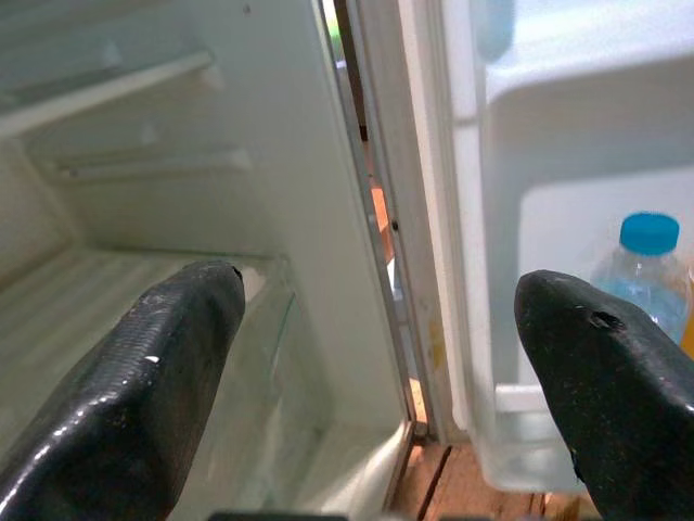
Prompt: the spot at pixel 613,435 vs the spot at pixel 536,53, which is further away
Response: spot at pixel 536,53

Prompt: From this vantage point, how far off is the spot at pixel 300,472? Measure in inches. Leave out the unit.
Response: 17.8

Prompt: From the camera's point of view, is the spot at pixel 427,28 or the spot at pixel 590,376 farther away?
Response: spot at pixel 427,28

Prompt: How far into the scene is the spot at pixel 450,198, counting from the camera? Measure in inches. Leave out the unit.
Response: 10.7

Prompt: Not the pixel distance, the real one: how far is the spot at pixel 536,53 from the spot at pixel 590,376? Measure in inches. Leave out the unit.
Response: 7.9

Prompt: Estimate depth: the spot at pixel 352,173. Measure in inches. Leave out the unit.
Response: 13.0

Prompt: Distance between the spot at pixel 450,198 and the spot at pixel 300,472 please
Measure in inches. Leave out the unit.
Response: 13.1

